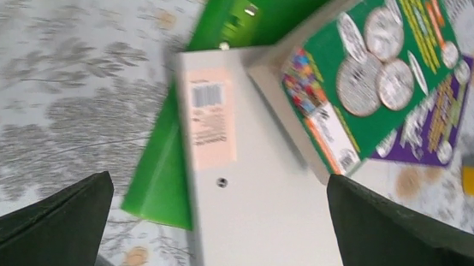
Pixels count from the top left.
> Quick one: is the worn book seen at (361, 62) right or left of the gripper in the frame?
right
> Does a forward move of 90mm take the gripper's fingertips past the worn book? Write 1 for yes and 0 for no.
0
